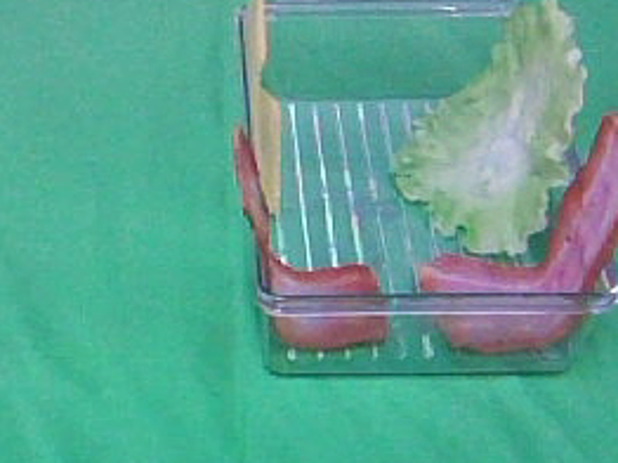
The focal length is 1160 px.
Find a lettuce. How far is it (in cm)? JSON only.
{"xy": [482, 159], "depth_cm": 52.5}
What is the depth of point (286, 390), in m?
0.46
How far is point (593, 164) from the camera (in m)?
0.44
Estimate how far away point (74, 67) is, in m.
0.59
